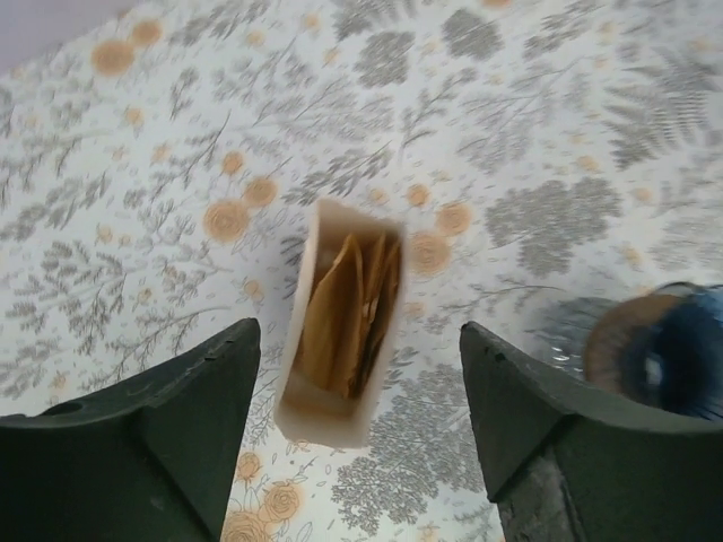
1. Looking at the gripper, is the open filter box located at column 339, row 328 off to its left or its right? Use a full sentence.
From the hand's current position, the open filter box located at column 339, row 328 is to the left.
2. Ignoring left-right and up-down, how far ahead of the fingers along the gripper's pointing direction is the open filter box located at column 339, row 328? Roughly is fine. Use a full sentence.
Along where the gripper points, the separation between its tips and the open filter box located at column 339, row 328 is 0.07 m.
